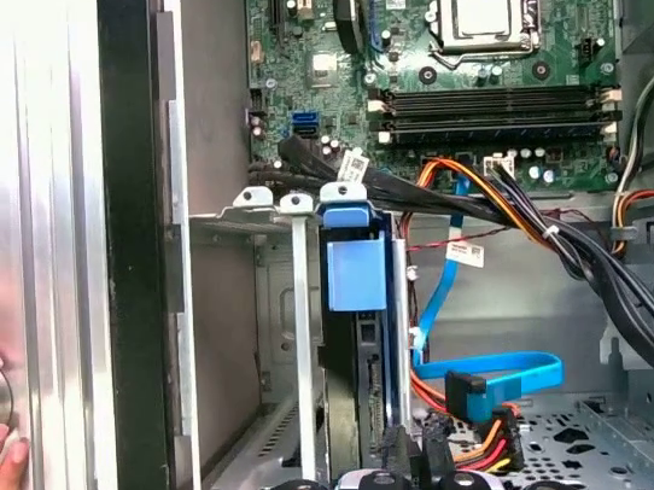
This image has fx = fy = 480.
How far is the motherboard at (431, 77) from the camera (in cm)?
31.8
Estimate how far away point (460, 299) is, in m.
0.337
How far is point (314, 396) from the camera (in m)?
0.187
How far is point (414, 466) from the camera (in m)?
0.143
